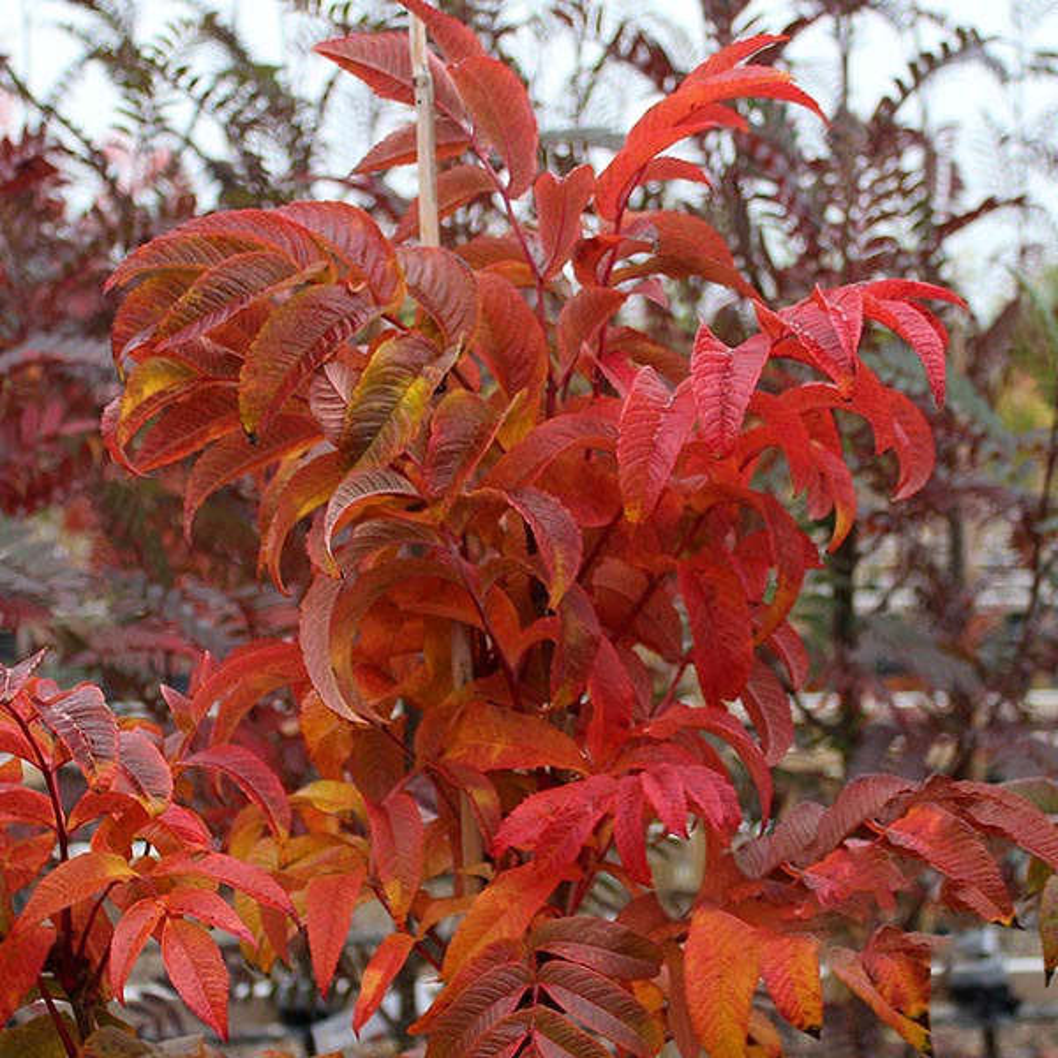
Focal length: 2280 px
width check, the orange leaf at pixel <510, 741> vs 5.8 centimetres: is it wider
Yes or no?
No.

